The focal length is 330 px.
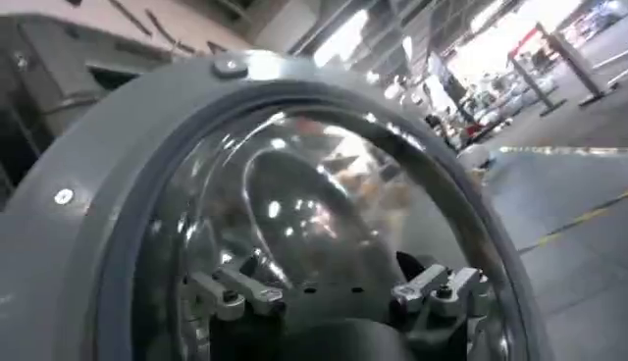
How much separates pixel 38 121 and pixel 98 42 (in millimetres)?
162

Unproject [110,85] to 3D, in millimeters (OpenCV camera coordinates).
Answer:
(-281, -136, 442)

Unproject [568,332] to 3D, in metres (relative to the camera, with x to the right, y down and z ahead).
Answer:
(0.683, 0.397, 0.866)

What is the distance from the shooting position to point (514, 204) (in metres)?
2.067

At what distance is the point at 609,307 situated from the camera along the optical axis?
0.851 metres

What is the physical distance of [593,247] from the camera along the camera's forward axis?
1124mm

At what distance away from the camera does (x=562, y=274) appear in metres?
1.108

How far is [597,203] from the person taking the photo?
1388 millimetres

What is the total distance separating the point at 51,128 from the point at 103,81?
0.106 m

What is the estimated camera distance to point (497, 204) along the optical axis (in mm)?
2308

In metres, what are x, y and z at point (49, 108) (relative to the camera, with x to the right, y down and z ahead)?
(-0.304, -0.087, 0.368)

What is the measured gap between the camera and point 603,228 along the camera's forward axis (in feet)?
3.913

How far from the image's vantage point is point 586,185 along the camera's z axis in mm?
1605

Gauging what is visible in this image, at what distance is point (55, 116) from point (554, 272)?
144.2cm

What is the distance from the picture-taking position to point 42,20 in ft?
1.315

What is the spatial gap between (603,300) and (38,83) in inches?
51.13
